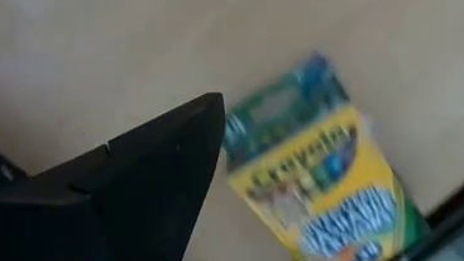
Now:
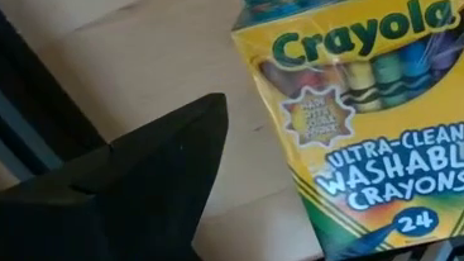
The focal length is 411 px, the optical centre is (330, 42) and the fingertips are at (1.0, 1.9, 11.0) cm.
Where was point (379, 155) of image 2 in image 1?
[331, 218]
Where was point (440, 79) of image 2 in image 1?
[350, 166]
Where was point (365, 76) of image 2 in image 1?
[309, 180]
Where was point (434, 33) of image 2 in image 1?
[338, 146]
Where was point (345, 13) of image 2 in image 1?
[286, 148]
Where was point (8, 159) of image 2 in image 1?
out of view
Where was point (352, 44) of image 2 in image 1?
[295, 165]
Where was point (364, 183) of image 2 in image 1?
[329, 239]
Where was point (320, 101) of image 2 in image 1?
[288, 202]
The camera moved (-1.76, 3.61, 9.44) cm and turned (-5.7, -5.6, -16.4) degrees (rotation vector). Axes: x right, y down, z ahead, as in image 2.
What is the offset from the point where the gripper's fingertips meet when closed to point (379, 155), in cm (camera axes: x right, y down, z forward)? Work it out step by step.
Same point in image 1: (331, 218)
Lens distortion: small
Without the rotation = (331, 218) rotated by (5.7, 5.6, 16.4) degrees = (328, 171)
Shift in x = 328 - 379 = -51 px
Pixels from centre = 328 - 330 = -2 px
Depth = (focal length * move right - pixels from centre * move ahead) / shift = (411 * (-1.76) - (-2) * 9.44) / (-51) = (-723.36 - (-18.88)) / (-51) = -704.48 / (-51) = 13.8 cm
Right of the camera = (x - centre x) * depth / focal length = (379 - 330) * 13.8 / 411 = 1.6 cm
Down from the camera = (y - centre y) * depth / focal length = (155 - 42) * 13.8 / 411 = 3.8 cm
From the fingertips = (right, down, depth) - fingertips = (1.6, 3.8, 13.8) - (1.0, 1.9, 11.0) = (0.6, 1.9, 2.8) cm
Would closing now pinch that exact spot? no
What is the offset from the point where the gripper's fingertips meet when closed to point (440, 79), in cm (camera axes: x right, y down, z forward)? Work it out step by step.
Same point in image 1: (350, 166)
Lens distortion: small
Without the rotation = (350, 166) rotated by (5.7, 5.6, 16.4) degrees = (360, 130)
Shift in x = 360 - 440 = -80 px
Pixels from centre = 360 - 330 = 30 px
Depth = (focal length * move right - pixels from centre * move ahead) / shift = (411 * (-1.76) - 30 * 9.44) / (-80) = (-723.36 - 283.2) / (-80) = -1006.56 / (-80) = 12.6 cm
Right of the camera = (x - centre x) * depth / focal length = (440 - 330) * 12.6 / 411 = 3.4 cm
Down from the camera = (y - centre y) * depth / focal length = (79 - 42) * 12.6 / 411 = 1.1 cm
From the fingertips = (right, down, depth) - fingertips = (3.4, 1.1, 12.6) - (1.0, 1.9, 11.0) = (2.4, -0.8, 1.6) cm
Would closing now pinch that exact spot? no
